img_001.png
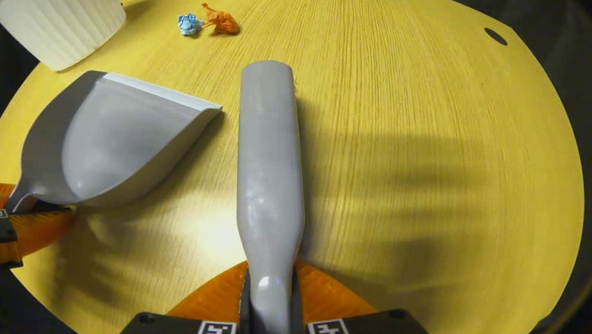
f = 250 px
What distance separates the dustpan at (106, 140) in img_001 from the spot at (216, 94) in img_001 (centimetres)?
14.1 centimetres
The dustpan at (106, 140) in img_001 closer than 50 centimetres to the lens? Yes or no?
yes
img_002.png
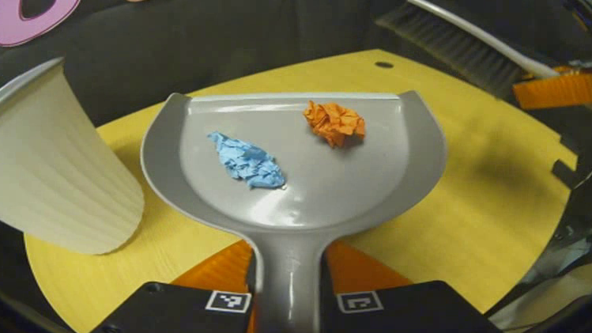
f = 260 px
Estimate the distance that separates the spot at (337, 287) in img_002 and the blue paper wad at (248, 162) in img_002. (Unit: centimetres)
10.1 centimetres
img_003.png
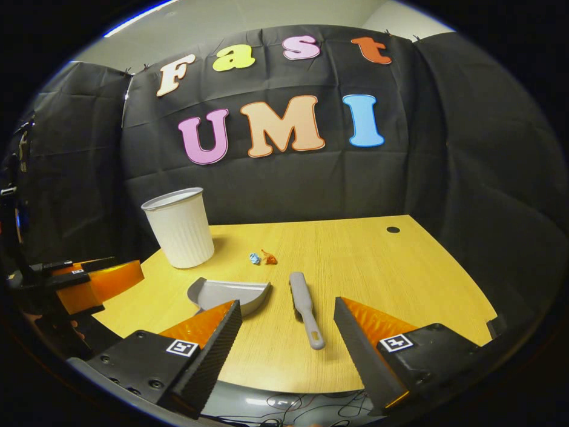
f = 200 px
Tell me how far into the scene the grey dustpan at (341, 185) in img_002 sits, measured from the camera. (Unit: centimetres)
14.7 centimetres
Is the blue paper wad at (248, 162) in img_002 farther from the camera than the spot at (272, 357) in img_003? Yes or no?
no
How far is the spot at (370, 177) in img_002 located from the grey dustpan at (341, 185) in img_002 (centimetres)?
1.8 centimetres
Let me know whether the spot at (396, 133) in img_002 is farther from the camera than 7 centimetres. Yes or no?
yes
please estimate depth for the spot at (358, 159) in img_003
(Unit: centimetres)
84.9 centimetres
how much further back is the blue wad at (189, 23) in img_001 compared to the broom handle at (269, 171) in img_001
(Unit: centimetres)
11.6 centimetres
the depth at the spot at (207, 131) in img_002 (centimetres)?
16.6 centimetres
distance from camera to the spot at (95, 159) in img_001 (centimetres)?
19.6 centimetres
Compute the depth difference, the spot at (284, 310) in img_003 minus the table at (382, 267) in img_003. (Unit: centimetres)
-12.1 centimetres
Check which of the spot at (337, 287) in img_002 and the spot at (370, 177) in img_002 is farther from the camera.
the spot at (370, 177) in img_002
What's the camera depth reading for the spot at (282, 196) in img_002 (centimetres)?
14.7 centimetres
